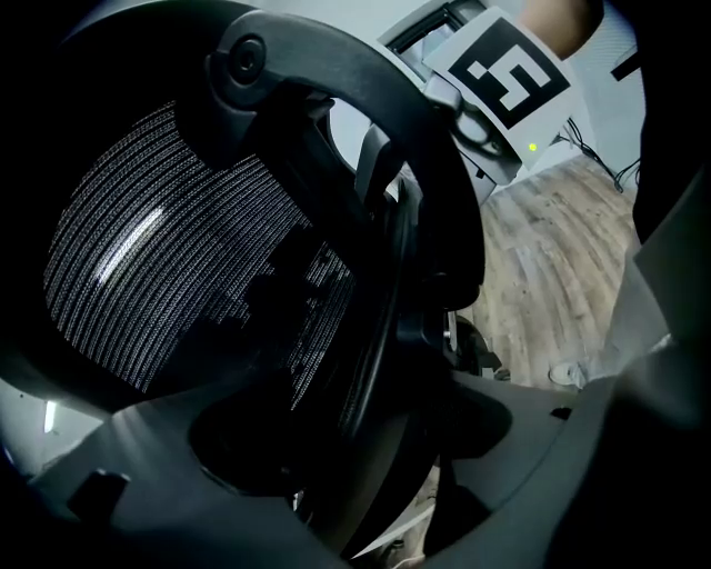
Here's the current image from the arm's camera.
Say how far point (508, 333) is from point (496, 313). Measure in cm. 14.8 cm
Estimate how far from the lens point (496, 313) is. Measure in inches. 32.2 in
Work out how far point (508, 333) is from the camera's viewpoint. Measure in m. 0.705 m
